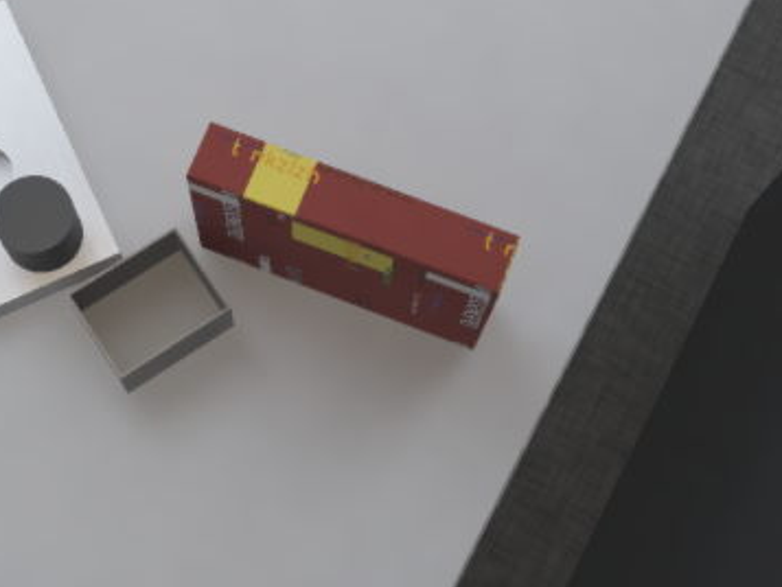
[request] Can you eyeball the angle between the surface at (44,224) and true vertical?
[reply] 90 deg
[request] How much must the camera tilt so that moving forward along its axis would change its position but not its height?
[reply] 74 deg
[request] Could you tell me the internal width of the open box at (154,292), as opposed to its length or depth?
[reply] 5.5 cm
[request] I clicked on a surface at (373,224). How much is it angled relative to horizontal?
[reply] 0 deg
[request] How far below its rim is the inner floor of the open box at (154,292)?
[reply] 3.8 cm
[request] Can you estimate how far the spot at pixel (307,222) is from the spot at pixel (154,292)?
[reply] 14.8 cm
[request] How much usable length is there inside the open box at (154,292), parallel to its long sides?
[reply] 6.9 cm
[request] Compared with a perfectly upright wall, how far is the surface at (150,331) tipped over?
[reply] 90 deg
